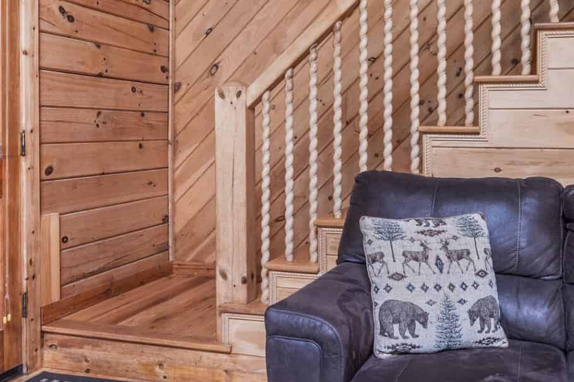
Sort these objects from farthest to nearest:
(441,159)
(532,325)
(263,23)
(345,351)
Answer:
(263,23) > (441,159) > (532,325) > (345,351)

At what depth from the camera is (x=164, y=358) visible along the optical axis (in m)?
2.79

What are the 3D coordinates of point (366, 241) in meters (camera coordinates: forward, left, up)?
(1.94, -0.26, -0.16)

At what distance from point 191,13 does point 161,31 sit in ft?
0.75

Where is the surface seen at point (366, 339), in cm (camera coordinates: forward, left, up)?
(176, -23, -43)

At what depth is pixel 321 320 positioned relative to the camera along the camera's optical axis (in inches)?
62.9

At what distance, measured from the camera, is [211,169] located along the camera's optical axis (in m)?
4.00

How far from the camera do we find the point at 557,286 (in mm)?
1929

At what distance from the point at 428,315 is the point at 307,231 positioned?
191cm

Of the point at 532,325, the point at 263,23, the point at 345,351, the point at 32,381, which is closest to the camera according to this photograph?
the point at 345,351

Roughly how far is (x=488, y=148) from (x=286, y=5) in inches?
71.1

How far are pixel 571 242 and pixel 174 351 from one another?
1.74 m

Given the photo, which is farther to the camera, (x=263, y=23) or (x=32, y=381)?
(x=263, y=23)

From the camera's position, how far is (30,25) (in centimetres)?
295

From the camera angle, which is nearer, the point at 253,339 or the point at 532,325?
the point at 532,325

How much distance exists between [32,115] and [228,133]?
3.39ft

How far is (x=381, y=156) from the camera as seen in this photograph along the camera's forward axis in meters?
3.43

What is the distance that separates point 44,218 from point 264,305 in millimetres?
1240

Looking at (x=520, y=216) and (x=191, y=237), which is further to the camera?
(x=191, y=237)

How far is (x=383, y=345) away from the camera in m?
1.77

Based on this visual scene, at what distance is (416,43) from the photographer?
7.97ft

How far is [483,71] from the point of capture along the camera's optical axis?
3.20m

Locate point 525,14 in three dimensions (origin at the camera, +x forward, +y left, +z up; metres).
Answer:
(2.35, -0.97, 0.72)
